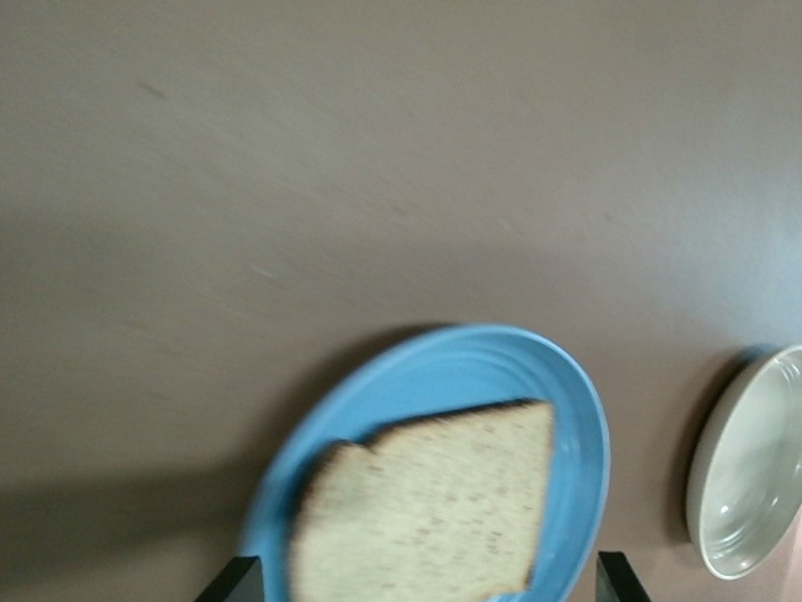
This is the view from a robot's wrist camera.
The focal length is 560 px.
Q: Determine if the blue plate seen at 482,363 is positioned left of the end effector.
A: No.
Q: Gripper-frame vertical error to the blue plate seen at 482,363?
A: 4.9 cm up.
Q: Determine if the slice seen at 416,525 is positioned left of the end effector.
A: Yes.
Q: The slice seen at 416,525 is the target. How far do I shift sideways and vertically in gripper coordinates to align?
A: 1.3 cm left, 2.4 cm down.
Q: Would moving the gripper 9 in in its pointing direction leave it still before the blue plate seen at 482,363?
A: No.
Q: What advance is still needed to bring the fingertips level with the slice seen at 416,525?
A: Approx. 9.1 cm.
